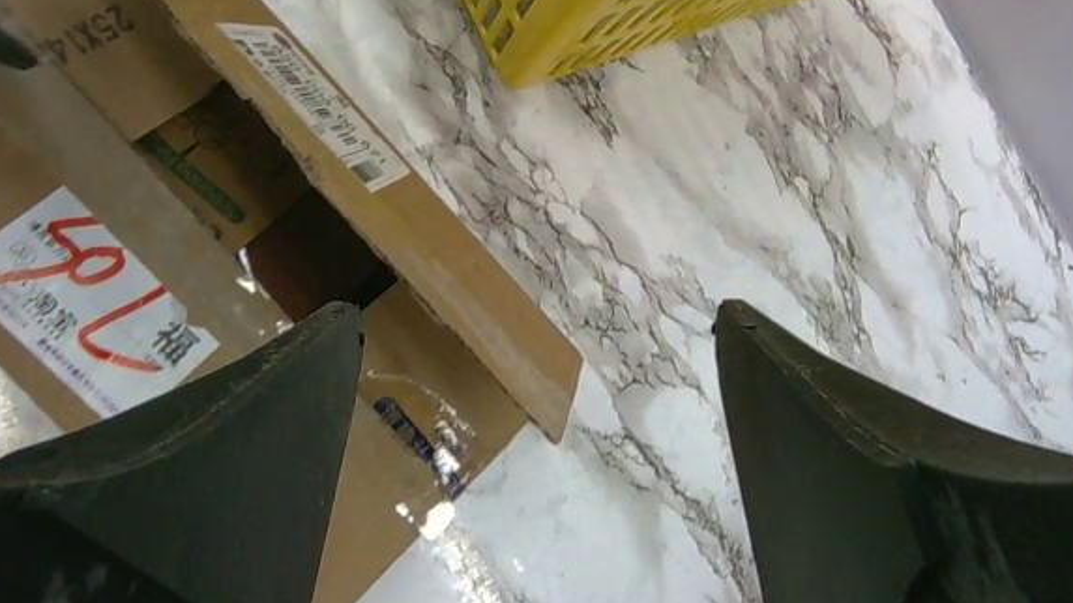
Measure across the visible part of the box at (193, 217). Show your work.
Actual size ~ 14.3 cm
Endpoints: (15, 379), (338, 88)
Apparent size = sqrt((338 - 15)**2 + (379 - 88)**2) = 435 px
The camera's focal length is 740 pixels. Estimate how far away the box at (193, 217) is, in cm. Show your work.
Distance from the camera = focal length * actual size / apparent size = 740 * 14.3 / 435 = 24.3 cm
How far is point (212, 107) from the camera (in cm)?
29.8
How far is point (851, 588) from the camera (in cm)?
8.1
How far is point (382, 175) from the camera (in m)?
0.27
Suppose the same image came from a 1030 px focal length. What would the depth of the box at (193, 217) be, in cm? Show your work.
Distance from the camera = focal length * actual size / apparent size = 1030 * 14.3 / 435 = 33.9 cm
